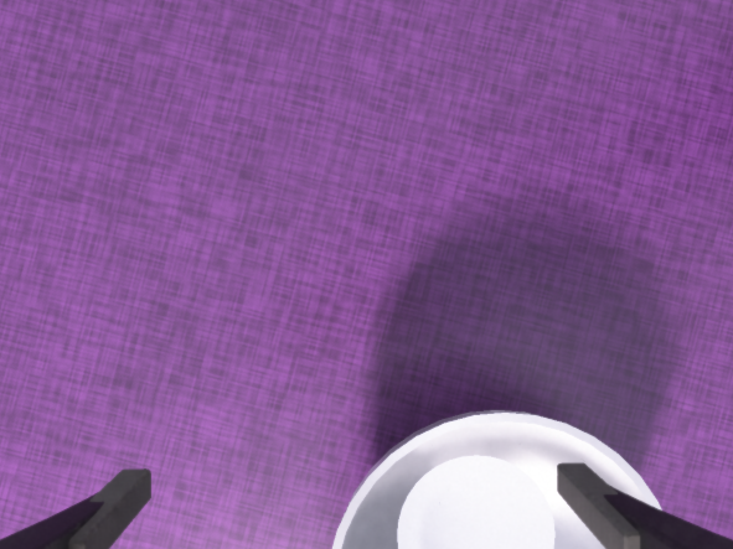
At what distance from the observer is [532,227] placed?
0.214 meters

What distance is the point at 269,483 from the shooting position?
0.688ft

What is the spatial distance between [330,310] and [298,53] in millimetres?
108

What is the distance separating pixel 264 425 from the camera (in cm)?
21.0

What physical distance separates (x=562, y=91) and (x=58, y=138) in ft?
0.691

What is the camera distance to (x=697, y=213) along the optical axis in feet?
0.712

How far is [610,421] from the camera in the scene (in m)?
0.215

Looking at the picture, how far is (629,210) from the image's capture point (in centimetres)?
21.6

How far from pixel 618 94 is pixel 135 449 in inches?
9.83

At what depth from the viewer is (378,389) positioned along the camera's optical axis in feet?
0.694

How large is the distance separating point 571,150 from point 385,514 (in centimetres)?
16.8

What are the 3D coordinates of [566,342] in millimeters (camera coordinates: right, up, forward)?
(84, -29, 215)

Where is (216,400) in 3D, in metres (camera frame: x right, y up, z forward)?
(-0.062, -0.052, 0.209)

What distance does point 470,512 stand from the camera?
209 millimetres

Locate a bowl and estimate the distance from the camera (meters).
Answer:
[481,497], 0.209 meters
